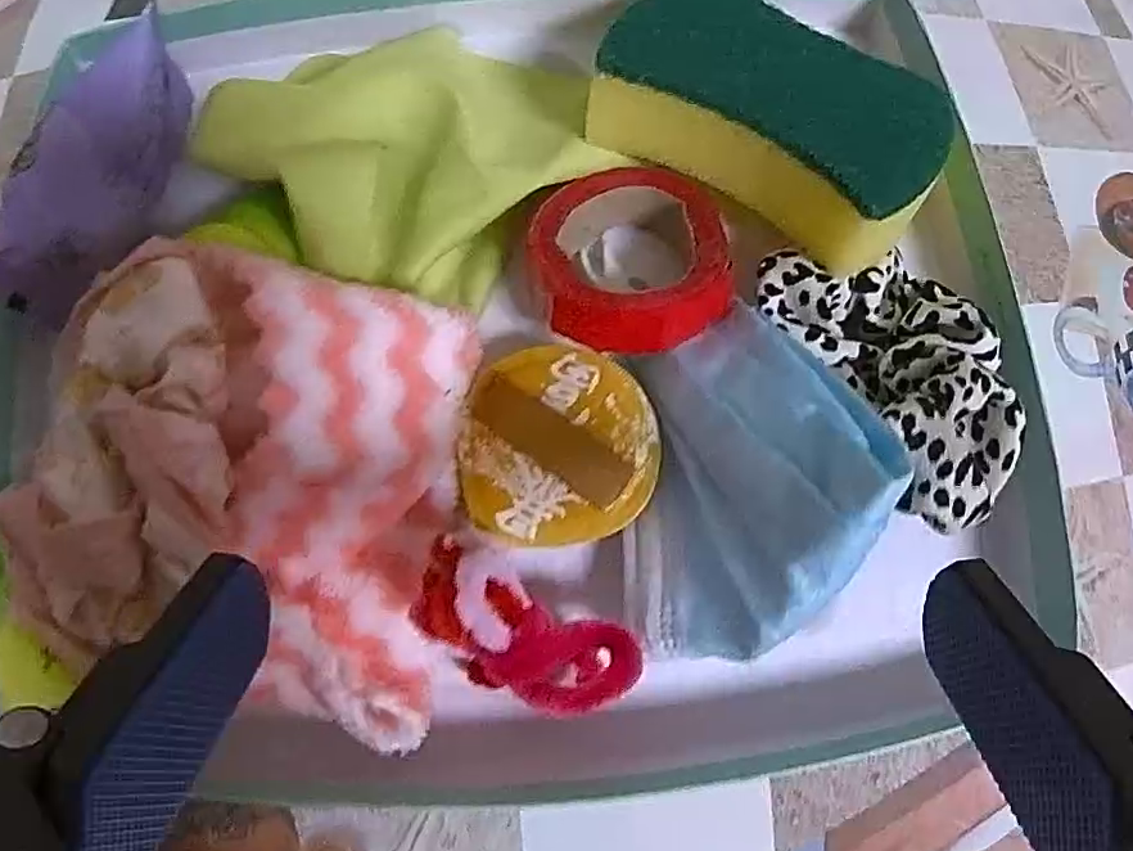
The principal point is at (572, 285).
Relative to the camera, what is the 3D location of the red tape roll? Give three values in millimetres along the axes x right, y down, z forward. -> (4, -2, 189)
where is the spotted scrunchie relative to the camera? answer as x, y, z in millimetres, using x right, y down, z forward. -> (85, 6, 189)
Estimate where the purple packet is relative to the camera in 3D, returning x, y, z in millimetres with axes x right, y down, z forward. -> (-136, -44, 183)
